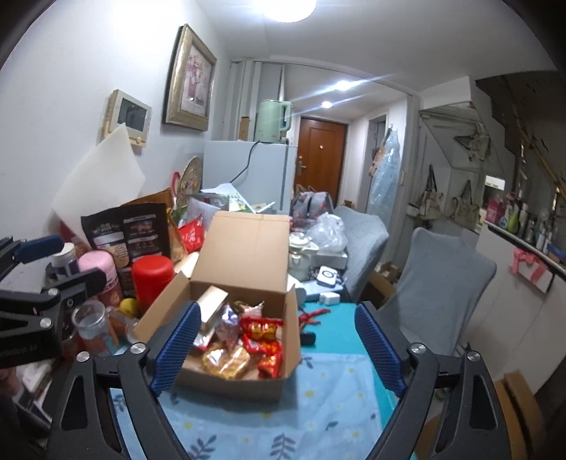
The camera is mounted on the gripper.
Which sits closer to the camera, the spot at (126, 246) or the spot at (178, 132), in this frame? Answer: The spot at (126, 246).
Of the spot at (440, 172) and the spot at (402, 366), which is a longer way from the camera? Answer: The spot at (440, 172).
The spot at (303, 253) and the spot at (358, 106): which of them is farther from the lens? Answer: The spot at (358, 106).
What distance is the spot at (399, 313) from the camera at? Answer: 32.8in.
What's the as-the-crow-flies distance from the spot at (126, 246) to the spot at (402, 366)? Answer: 22.7in.
